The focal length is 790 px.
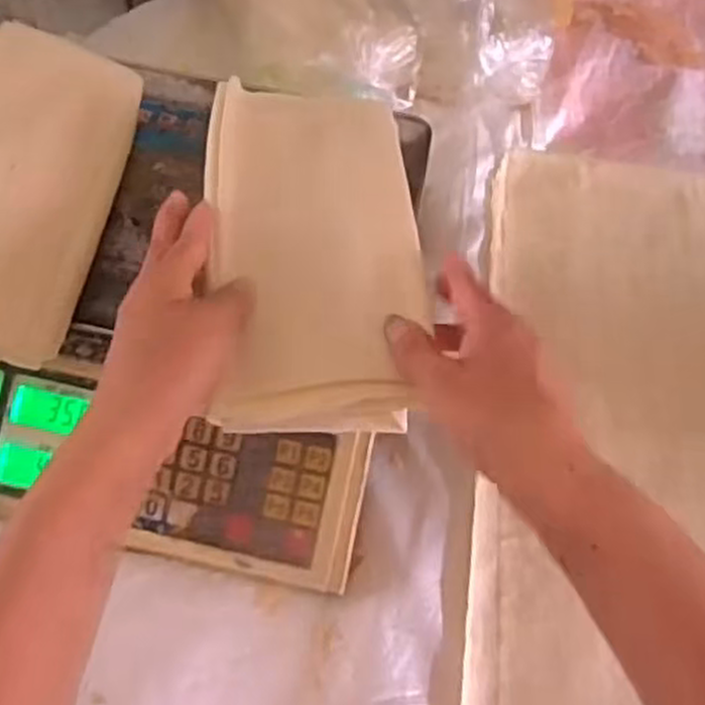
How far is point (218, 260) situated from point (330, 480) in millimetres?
142

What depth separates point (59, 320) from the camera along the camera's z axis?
0.438m

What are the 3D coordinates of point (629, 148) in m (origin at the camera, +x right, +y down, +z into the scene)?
(0.253, -0.187, 0.691)

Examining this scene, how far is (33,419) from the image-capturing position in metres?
0.495

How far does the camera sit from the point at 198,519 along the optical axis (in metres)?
0.491

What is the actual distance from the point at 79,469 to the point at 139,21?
21.80 inches

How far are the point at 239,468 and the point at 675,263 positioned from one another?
385mm

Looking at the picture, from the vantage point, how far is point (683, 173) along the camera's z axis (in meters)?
0.668

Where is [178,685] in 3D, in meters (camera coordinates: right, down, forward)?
(-0.090, 0.164, 0.468)

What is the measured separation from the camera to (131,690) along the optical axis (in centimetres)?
45.8

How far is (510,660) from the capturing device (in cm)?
48.9

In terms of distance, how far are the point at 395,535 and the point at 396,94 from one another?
376 mm

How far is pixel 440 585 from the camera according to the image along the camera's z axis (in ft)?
1.650

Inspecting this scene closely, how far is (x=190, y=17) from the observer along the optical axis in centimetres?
75.8

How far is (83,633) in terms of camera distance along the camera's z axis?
35.6cm

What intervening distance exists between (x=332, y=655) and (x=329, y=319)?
0.620 ft

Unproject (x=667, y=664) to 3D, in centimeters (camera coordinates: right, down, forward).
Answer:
(11.4, 10.6, 31.6)
